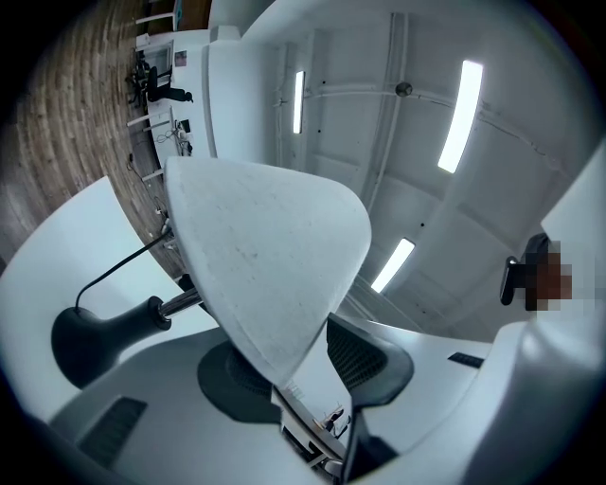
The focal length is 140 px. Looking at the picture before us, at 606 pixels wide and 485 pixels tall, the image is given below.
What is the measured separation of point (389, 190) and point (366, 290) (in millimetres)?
2248

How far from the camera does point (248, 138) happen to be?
3078 millimetres

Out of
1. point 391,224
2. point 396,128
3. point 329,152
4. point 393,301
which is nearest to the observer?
point 396,128

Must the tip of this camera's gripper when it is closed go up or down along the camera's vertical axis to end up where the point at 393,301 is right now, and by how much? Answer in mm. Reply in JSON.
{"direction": "down", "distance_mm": 1421}

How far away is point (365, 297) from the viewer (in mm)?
3147

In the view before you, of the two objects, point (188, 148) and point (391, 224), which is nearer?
point (188, 148)

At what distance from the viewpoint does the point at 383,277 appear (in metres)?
2.172

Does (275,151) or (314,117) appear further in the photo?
(275,151)

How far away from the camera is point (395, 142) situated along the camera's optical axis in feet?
5.914

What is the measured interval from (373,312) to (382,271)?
1.390 metres

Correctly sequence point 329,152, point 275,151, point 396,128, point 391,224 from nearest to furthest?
point 396,128 < point 391,224 < point 329,152 < point 275,151

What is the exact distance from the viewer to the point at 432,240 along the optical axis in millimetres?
1999

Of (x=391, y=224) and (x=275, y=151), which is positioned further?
(x=275, y=151)

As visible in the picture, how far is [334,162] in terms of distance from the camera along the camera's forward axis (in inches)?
111.11

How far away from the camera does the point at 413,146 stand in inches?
63.85

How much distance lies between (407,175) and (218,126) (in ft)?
13.389

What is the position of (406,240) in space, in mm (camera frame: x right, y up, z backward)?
(1343, 49, -1661)

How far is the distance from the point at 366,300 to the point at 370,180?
2633 millimetres

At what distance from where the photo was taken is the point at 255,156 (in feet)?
11.437

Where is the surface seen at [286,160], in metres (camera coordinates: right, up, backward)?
(-0.516, 2.356, -3.704)

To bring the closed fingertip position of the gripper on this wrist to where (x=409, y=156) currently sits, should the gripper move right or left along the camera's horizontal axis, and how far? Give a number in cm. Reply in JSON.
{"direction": "right", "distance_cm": 163.1}

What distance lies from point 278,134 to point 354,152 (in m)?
2.215

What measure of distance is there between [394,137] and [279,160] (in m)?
3.001

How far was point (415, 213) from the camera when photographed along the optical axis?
81.87 inches

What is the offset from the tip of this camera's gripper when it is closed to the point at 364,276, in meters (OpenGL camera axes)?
(1.576, -0.811, -3.514)

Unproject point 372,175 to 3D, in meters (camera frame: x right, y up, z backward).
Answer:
(1.231, 1.239, -2.322)

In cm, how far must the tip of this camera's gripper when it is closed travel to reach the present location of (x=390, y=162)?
279.4
